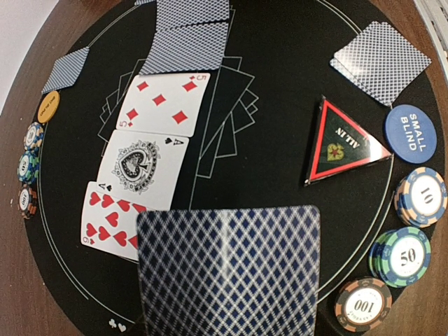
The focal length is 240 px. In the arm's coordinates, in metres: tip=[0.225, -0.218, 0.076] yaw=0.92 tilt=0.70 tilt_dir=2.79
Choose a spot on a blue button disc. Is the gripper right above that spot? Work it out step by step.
Blue button disc: pixel (411, 136)
Going straight down, the gripper lands at: (255, 273)
Error right in the image ≈ 0.124 m
Error up in the image ≈ 0.092 m
Image right, in the arm's axes = (cos(yaw), sin(yaw)) = (cos(0.92), sin(0.92)) = (0.606, 0.796)
Image up, in the arm's axes = (-sin(yaw), cos(yaw)) = (-0.796, 0.606)
Move = error right × image right + error up × image up = 0.124 × (0.606, 0.796) + 0.092 × (-0.796, 0.606) = (0.002, 0.154) m
Target = tip + move = (0.225, -0.218) + (0.002, 0.154) = (0.227, -0.064) m
Length of the move = √(0.002² + 0.154²) = 0.154 m
Lined up (within 0.02 m)? 0.154 ≥ 0.02, so no
